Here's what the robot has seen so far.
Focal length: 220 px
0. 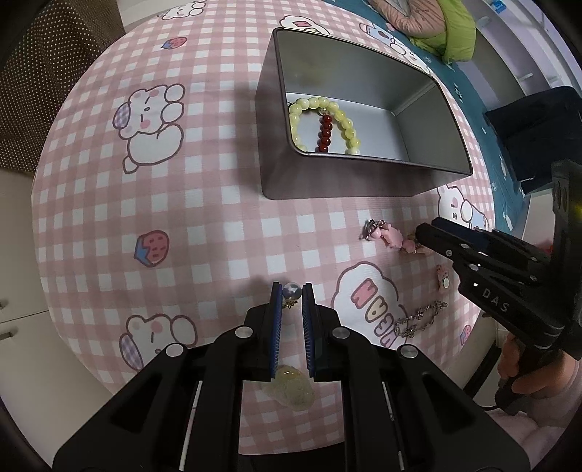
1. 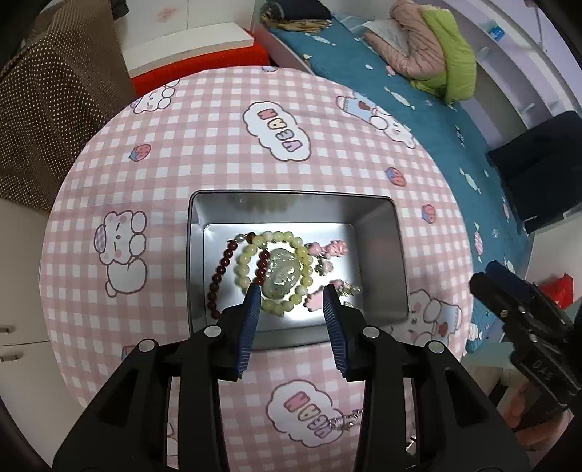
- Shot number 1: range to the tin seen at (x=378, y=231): 6.9 inches
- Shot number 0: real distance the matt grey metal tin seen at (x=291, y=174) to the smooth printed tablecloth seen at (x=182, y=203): 2.9 inches
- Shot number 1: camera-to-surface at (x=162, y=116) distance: 7.9 inches
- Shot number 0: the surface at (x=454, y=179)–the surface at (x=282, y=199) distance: 5.1 inches
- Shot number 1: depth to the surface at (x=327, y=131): 9.7 inches
